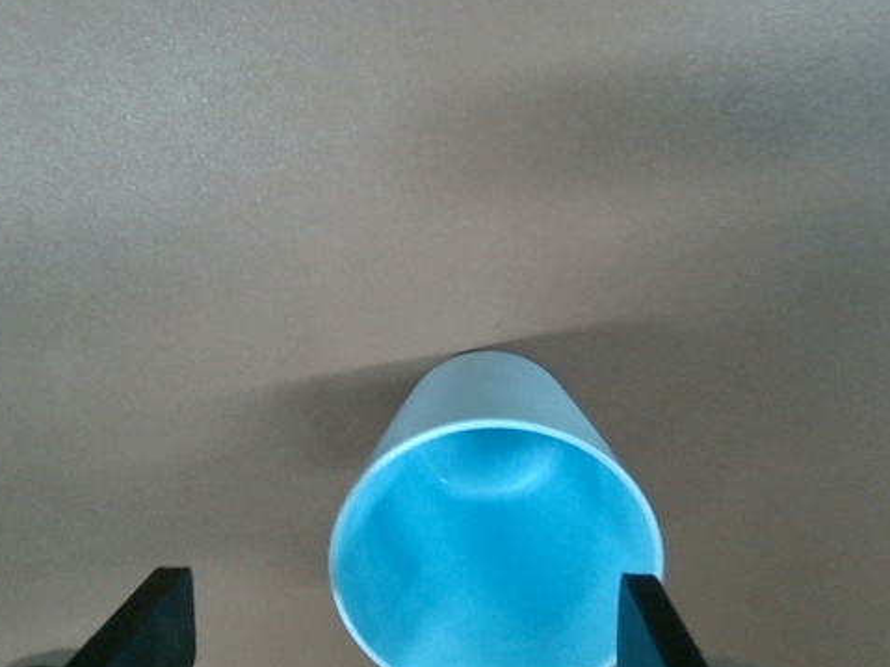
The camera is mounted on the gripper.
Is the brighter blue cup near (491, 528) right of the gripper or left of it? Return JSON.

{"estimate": "right"}

